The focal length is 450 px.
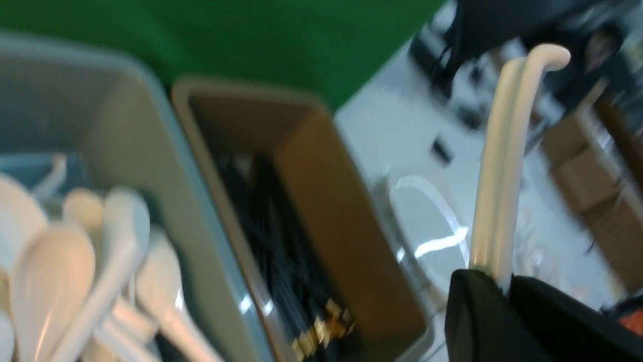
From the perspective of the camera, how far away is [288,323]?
0.461m

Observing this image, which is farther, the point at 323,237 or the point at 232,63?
the point at 323,237

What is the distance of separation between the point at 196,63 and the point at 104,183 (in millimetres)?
127

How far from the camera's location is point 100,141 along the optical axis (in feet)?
1.216

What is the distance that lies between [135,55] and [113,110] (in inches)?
1.86

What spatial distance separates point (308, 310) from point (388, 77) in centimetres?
80.5

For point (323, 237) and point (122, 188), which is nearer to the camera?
point (122, 188)

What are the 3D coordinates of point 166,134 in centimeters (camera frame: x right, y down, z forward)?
(-12.4, -4.1, 35.8)

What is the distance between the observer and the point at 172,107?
387 mm

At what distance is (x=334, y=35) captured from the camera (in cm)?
44.7

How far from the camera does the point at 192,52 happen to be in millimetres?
376

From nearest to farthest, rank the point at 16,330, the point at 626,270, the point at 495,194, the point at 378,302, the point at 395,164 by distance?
1. the point at 495,194
2. the point at 16,330
3. the point at 378,302
4. the point at 395,164
5. the point at 626,270

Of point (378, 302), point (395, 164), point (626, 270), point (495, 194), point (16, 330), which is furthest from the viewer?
point (626, 270)

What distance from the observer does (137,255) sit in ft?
0.997

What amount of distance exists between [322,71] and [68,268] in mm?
327

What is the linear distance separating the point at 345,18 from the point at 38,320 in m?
0.345

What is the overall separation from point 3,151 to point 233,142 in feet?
0.714

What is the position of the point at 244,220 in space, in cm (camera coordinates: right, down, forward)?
(-8.7, 3.8, 49.8)

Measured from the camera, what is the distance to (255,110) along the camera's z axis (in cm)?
47.7

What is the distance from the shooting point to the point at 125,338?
0.292 metres

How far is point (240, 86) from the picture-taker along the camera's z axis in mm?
445

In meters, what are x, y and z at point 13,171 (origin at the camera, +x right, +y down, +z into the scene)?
(-0.237, -0.011, 0.349)

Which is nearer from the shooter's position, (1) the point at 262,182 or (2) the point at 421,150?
(1) the point at 262,182
